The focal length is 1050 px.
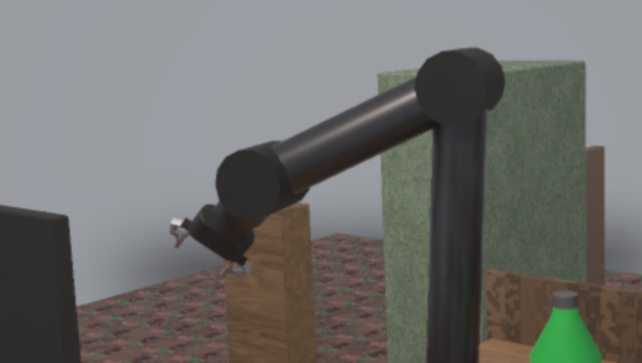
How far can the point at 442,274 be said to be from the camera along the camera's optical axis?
1.378 meters

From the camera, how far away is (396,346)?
8.661ft

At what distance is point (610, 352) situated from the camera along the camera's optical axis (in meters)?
1.922

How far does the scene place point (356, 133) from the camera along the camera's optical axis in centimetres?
135.2

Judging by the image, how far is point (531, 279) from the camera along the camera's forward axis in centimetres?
201.5

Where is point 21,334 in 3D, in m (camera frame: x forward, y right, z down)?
(2.006, -0.564, 0.289)

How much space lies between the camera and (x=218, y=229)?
146.3 centimetres

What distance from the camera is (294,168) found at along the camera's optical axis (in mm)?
1368

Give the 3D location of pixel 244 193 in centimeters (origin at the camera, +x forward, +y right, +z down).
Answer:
(136.9, -9.9, 1.5)

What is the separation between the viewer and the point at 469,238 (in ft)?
4.477

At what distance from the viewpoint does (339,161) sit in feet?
4.478
